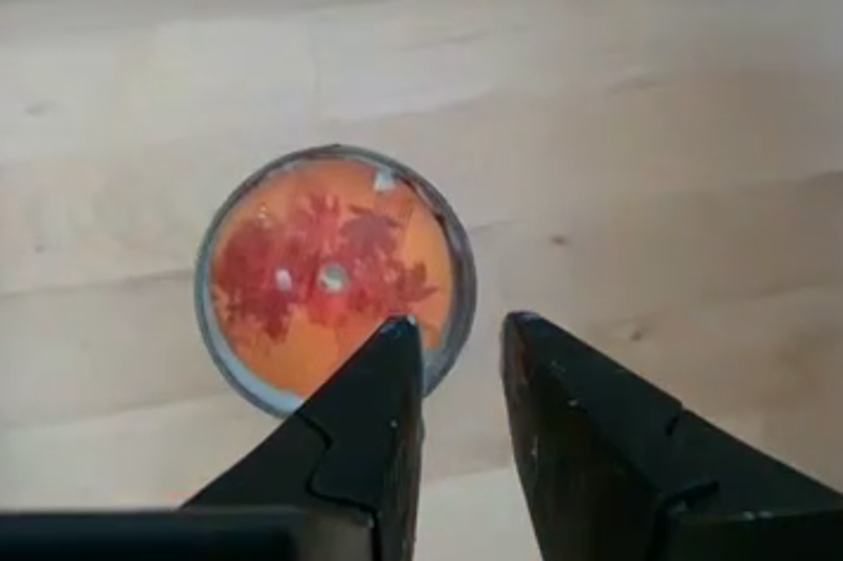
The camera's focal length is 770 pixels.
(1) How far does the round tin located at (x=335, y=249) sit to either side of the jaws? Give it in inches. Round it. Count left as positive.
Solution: 1
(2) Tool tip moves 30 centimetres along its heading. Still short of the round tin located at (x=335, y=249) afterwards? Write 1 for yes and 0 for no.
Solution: 0
